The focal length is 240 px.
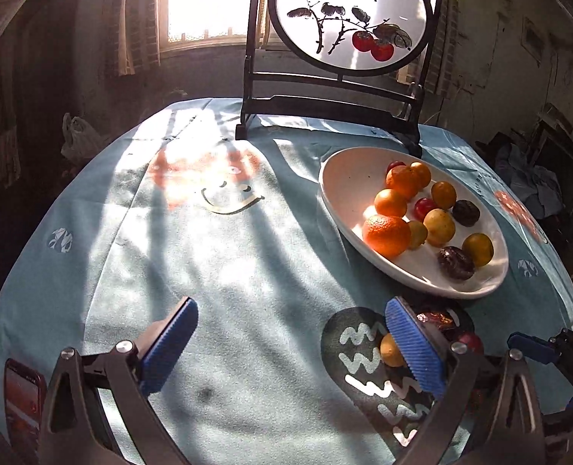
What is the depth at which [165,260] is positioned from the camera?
187mm

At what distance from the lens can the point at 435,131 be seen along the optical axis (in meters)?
0.546

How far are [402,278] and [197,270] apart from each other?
16.4 cm

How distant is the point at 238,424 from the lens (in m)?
0.107

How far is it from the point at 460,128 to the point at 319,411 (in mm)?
1402

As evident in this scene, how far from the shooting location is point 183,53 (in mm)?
743

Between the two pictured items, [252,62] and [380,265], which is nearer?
[380,265]

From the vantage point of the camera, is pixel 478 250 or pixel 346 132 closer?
pixel 478 250

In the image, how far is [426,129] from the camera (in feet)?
1.811

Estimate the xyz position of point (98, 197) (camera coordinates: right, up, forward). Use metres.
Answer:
(-0.240, 0.044, 0.225)

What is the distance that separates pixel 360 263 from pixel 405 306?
11.1 cm

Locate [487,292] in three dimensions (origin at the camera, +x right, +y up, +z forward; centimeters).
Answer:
(17.7, -5.3, 14.5)

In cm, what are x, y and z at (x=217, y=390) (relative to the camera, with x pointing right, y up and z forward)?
(-4.5, -10.2, 12.1)

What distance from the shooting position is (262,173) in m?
0.291

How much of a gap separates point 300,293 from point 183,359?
0.336ft

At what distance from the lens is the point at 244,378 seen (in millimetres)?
130

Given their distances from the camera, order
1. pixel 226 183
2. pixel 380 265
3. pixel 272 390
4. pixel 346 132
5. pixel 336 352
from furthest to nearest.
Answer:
pixel 346 132 → pixel 226 183 → pixel 380 265 → pixel 336 352 → pixel 272 390

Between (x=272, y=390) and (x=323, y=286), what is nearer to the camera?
(x=272, y=390)

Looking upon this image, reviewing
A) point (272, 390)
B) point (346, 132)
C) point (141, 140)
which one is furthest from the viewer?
point (346, 132)

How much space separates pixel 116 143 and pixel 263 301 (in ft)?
1.322

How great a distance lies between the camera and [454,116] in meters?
0.887

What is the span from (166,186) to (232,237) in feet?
0.389

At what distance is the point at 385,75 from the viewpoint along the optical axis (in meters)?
0.818
